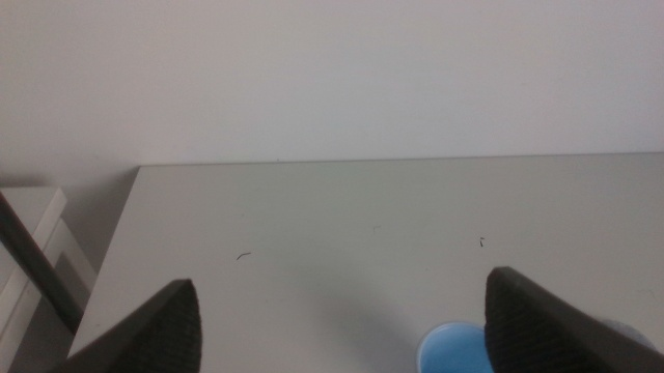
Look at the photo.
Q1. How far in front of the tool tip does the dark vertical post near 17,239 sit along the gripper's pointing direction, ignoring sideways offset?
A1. About 22.1cm, forward only.

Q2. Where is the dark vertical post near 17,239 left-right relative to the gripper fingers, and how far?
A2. About 24.3cm to the left, I think.

